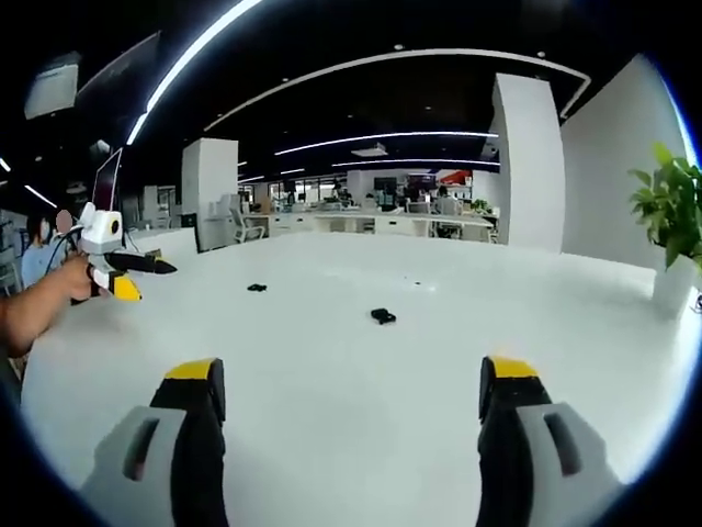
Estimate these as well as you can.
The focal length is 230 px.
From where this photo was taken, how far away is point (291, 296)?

I'd estimate 34.0cm.

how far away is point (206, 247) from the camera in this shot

Approximately 404.7cm.

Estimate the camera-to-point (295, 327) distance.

Close to 25.3cm.

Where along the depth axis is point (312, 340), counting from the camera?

22.8cm, roughly.

